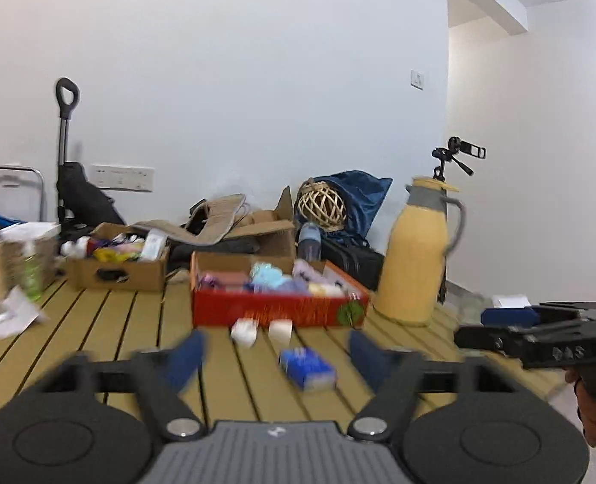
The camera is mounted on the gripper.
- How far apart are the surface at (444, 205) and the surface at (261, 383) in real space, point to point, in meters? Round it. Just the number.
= 0.51
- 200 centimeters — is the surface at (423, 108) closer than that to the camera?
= yes
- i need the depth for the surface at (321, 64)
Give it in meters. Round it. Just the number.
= 1.24
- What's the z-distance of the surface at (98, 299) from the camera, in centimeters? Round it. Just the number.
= 53
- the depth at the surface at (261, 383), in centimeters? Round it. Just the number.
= 39
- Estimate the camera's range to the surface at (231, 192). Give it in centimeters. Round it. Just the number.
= 122
